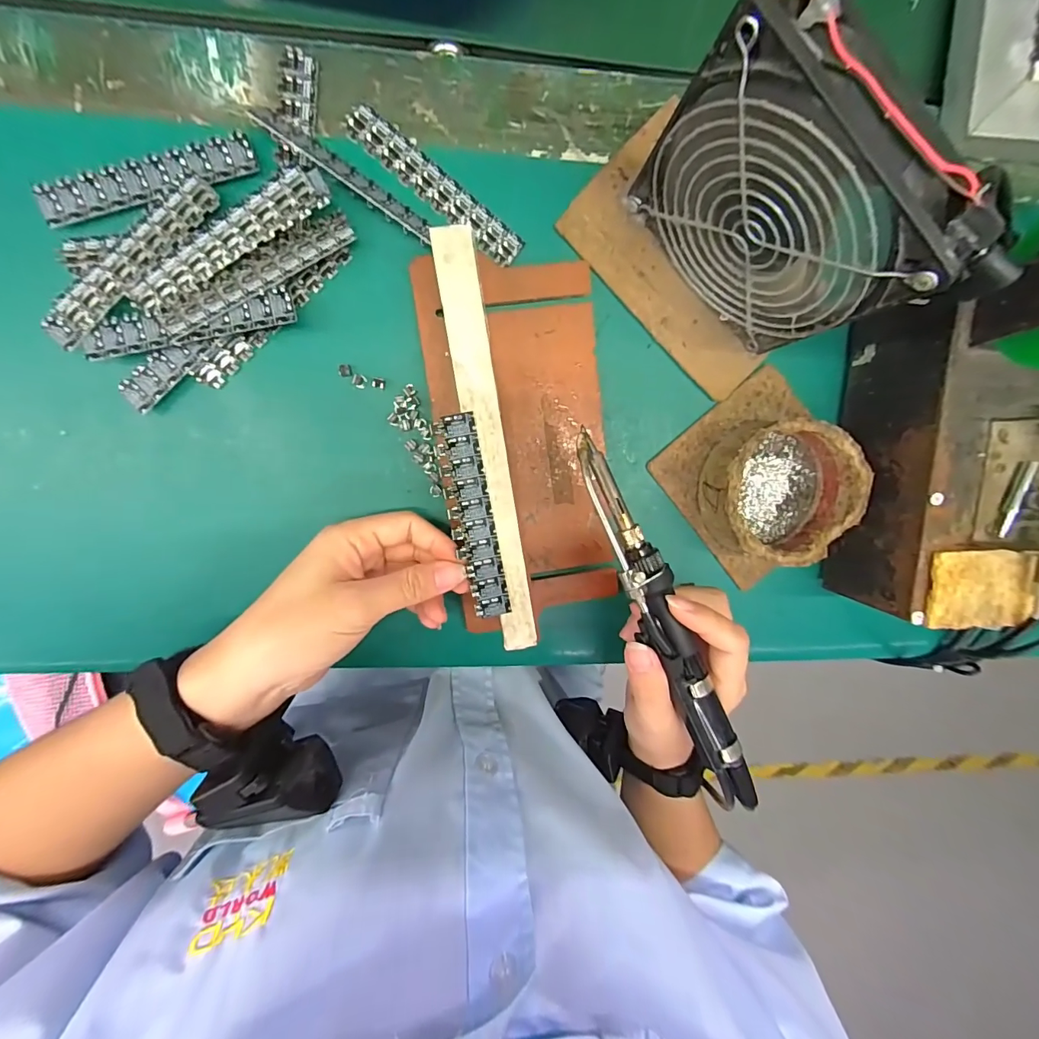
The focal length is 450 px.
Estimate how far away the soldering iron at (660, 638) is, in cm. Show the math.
Opposite edges: (583, 427), (733, 805)
True size parallel to the image plane ≈ 20.7 cm
Apparent size = sqrt((733 - 583)^2 + (805 - 427)^2) = 407 px
Depth = focal length * true size / apparent size = 450 * 20.7 / 407 = 22.9 cm
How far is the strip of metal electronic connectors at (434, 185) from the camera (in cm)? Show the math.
Opposite edges: (350, 111), (515, 258)
True size parallel to the image plane ≈ 12.2 cm
Apparent size = sqrt((515 - 350)^2 + (258 - 111)^2) = 221 px
Depth = focal length * true size / apparent size = 450 * 12.2 / 221 = 24.8 cm
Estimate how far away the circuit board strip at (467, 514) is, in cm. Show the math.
Opposite edges: (451, 414), (489, 617)
True size parallel to the image plane ≈ 10.9 cm
Apparent size = sqrt((489 - 451)^2 + (617 - 414)^2) = 207 px
Depth = focal length * true size / apparent size = 450 * 10.9 / 207 = 23.7 cm
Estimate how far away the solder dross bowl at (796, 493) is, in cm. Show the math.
Opposite edges: (699, 492), (871, 492)
True size parallel to the image plane ≈ 10.3 cm
Apparent size = 871 - 699 = 172 px
Depth = focal length * true size / apparent size = 450 * 10.3 / 172 = 26.9 cm
